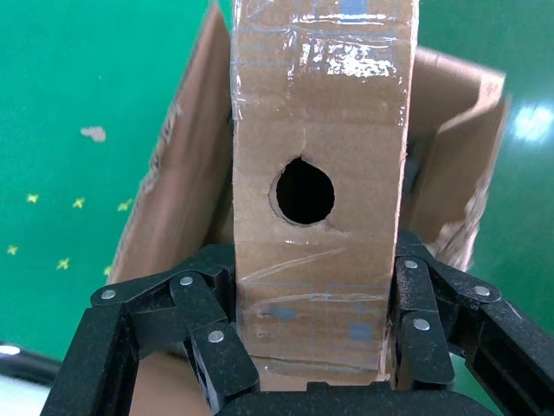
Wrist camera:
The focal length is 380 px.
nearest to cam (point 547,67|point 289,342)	point 289,342
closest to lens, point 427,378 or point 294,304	point 427,378
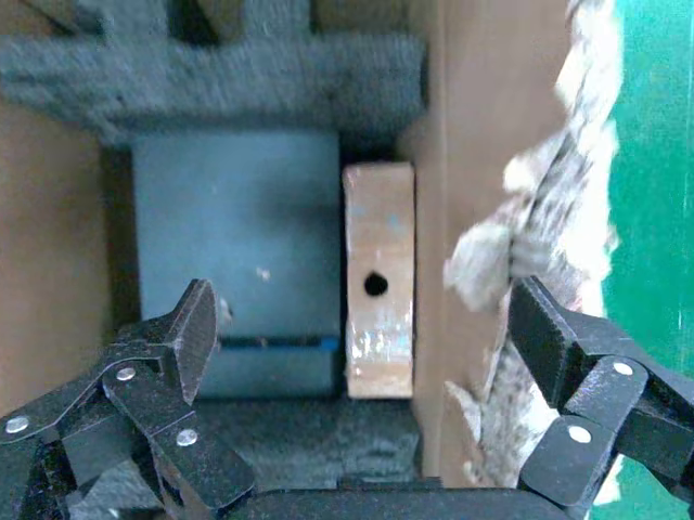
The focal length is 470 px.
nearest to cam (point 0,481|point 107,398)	point 0,481
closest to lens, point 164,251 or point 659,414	point 659,414
